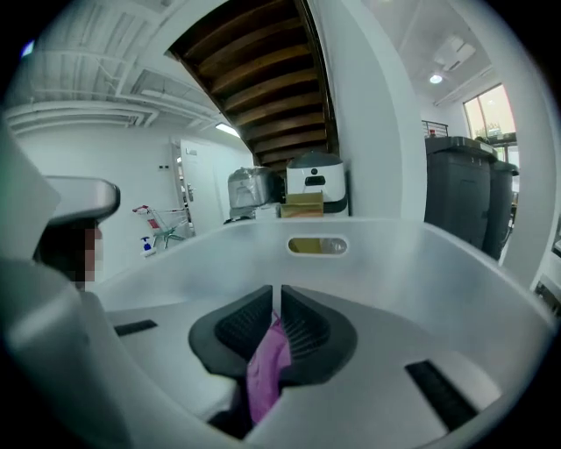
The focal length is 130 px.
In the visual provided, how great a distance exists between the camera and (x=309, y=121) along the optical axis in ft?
4.760

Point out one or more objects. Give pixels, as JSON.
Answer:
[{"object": "towel", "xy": [268, 369]}]

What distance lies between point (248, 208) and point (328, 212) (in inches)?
32.09

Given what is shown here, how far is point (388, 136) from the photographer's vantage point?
1.086 feet

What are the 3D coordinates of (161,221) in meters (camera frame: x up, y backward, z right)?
(-0.009, -1.524, -1.669)

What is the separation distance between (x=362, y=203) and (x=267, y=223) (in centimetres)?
85.8

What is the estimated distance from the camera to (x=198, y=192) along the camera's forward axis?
2.418 metres

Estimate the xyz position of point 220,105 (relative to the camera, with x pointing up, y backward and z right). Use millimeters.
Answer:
(1442, -1260, -728)

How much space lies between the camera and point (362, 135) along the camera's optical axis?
619mm

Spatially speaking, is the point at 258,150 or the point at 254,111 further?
the point at 258,150

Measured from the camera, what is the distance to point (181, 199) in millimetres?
2117

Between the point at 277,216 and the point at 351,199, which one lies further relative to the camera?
the point at 351,199

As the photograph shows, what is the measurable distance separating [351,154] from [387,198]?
0.787 meters

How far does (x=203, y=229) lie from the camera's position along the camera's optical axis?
8.364 feet

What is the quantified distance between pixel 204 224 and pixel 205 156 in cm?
151.6

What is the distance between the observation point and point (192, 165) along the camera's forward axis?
7.323 ft

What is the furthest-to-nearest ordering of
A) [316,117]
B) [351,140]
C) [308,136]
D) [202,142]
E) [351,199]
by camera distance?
[202,142] > [308,136] > [316,117] > [351,199] > [351,140]

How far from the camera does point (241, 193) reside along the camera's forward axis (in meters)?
1.382
